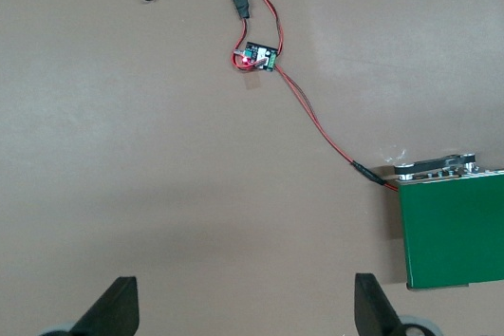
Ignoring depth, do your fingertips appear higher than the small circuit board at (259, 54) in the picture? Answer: No
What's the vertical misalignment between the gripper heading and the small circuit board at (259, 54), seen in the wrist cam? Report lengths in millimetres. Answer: Up 164 mm
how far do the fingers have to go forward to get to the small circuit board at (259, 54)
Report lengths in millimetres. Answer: Approx. 413 mm
